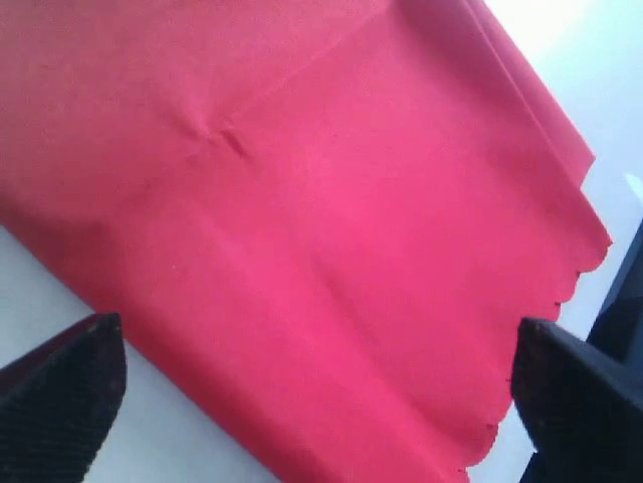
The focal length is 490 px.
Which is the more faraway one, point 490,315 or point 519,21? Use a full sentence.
Given point 490,315 and point 519,21, the farther one from the lens is point 519,21.
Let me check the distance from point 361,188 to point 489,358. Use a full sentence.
The Euclidean distance from point 361,188 to point 489,358 measures 14.0 centimeters.
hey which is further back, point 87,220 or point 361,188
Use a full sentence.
As for point 87,220 and point 361,188, the farther away is point 361,188.
